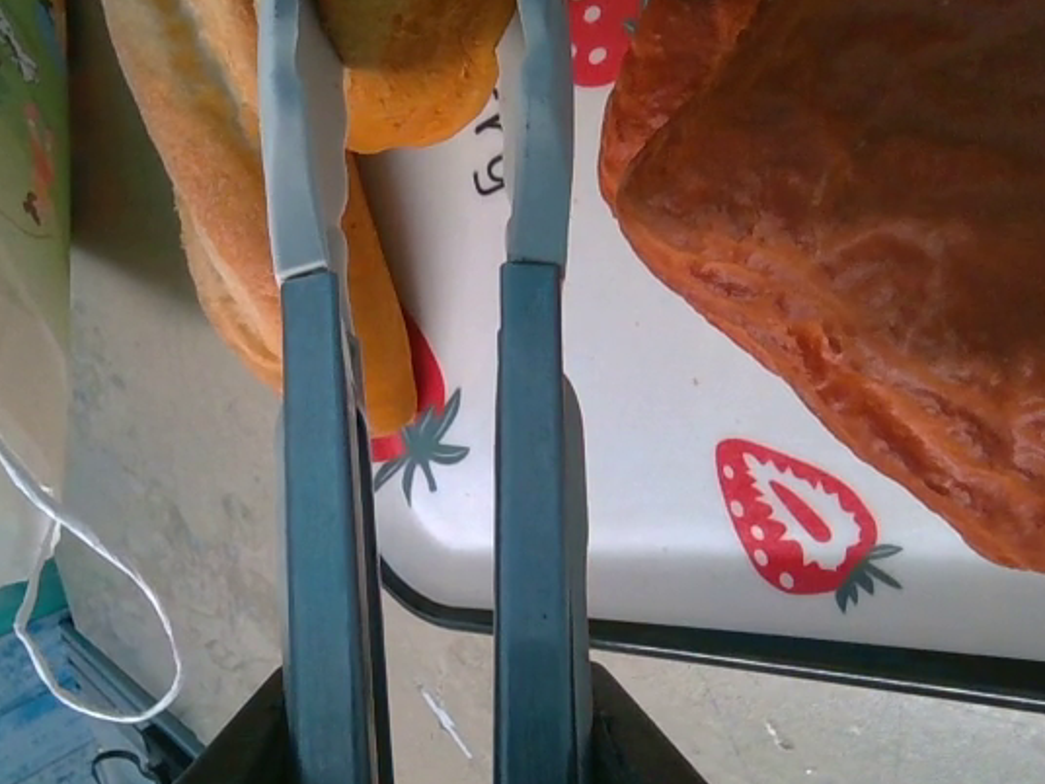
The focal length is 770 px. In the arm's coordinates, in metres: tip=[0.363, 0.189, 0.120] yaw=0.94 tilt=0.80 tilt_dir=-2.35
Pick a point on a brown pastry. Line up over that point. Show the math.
Brown pastry: pixel (858, 213)
Going straight down, the gripper lands at: (799, 459)
Error right in the image ≈ 0.018 m
Error up in the image ≈ 0.055 m
Image right, in the arm's axes = (cos(yaw), sin(yaw)) = (cos(0.94), sin(0.94)) = (0.590, 0.808)
Image up, in the arm's axes = (-sin(yaw), cos(yaw)) = (-0.808, 0.590)
Move = error right · image right + error up · image up = 0.018 · (0.590, 0.808) + 0.055 · (-0.808, 0.590) = (-0.034, 0.047) m
Target = tip + move = (0.363, 0.189) + (-0.034, 0.047) = (0.329, 0.236) m
Distance to move = √((-0.034)² + 0.047²) = 0.058 m
Lined up to begin with (within 0.02 m)? 0.058 ≥ 0.02, so no
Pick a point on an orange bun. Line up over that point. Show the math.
Orange bun: pixel (400, 67)
Going straight down, the gripper lands at: (799, 459)
Error right in the image ≈ -0.040 m
Error up in the image ≈ 0.076 m
Image right, in the arm's axes = (cos(yaw), sin(yaw)) = (cos(0.94), sin(0.94)) = (0.590, 0.808)
Image up, in the arm's axes = (-sin(yaw), cos(yaw)) = (-0.808, 0.590)
Move = error right · image right + error up · image up = -0.040 · (0.590, 0.808) + 0.076 · (-0.808, 0.590) = (-0.085, 0.013) m
Target = tip + move = (0.363, 0.189) + (-0.085, 0.013) = (0.278, 0.202) m
Distance to move = √((-0.085)² + 0.013²) = 0.086 m
Lined up to begin with (within 0.02 m)? 0.086 ≥ 0.02, so no
